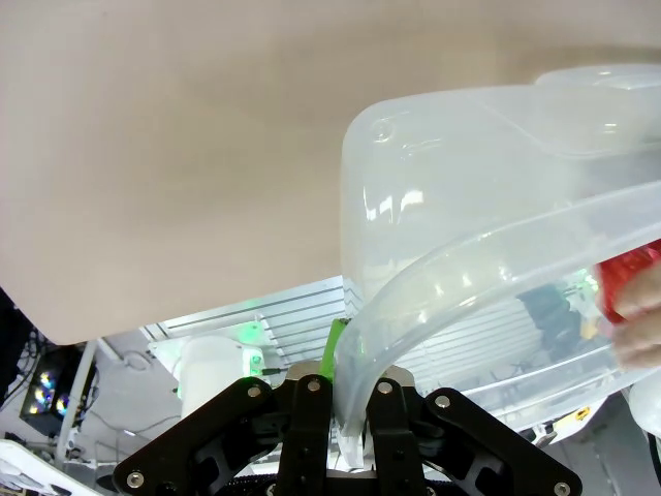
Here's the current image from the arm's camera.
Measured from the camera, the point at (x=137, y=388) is 1.959 m away.
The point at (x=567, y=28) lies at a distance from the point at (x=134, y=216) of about 0.466 m.
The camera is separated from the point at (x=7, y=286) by 0.371 m.
